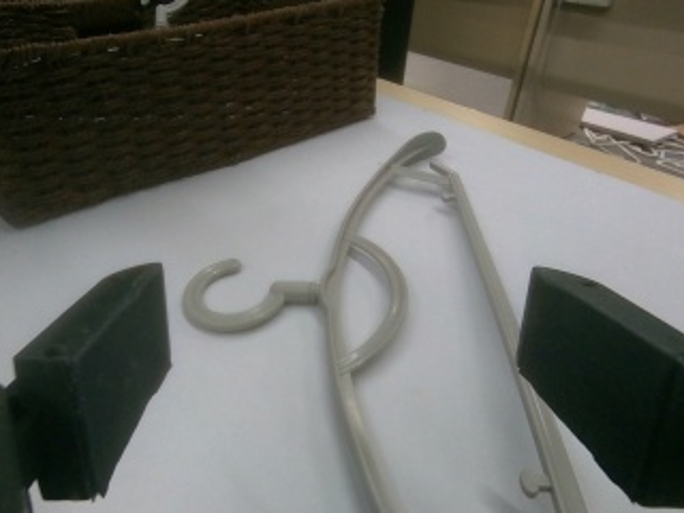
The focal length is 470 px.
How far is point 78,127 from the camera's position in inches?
12.70

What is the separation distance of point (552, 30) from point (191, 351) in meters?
1.76

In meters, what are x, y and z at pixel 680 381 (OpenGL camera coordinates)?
(0.046, -0.017, -0.067)

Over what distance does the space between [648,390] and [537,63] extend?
1878 mm

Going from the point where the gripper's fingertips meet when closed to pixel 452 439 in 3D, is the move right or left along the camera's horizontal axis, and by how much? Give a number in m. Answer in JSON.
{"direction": "right", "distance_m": 0.051}

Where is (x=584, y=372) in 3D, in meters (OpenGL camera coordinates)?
(0.042, -0.020, -0.085)

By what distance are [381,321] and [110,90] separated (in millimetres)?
254

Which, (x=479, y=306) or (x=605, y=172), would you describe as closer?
(x=479, y=306)

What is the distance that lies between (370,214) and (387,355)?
0.14m

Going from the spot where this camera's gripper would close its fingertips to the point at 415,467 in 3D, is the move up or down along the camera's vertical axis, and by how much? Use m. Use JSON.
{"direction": "down", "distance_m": 0.085}

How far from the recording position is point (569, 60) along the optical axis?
1611 mm

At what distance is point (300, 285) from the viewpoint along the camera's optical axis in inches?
11.02

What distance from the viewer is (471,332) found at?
0.27m

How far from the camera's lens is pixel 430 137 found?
430 mm

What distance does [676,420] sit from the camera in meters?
0.07

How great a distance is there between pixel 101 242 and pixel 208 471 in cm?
19.8

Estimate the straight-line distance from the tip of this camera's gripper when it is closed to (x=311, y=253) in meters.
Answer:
0.21

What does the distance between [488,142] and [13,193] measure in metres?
0.42

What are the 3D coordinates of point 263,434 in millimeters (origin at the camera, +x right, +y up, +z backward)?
(-36, -83, -213)

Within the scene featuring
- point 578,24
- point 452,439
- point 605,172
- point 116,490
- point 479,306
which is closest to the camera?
point 116,490

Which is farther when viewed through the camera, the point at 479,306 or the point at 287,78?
the point at 287,78

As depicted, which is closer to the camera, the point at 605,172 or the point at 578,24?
the point at 605,172

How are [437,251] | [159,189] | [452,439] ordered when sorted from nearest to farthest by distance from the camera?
[452,439], [437,251], [159,189]

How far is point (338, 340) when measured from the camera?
25.5 cm

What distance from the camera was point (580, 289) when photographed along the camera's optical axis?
88 millimetres

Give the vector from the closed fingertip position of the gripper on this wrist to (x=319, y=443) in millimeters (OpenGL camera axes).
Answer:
(-9, -79, -98)

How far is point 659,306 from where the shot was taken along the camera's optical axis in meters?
0.29
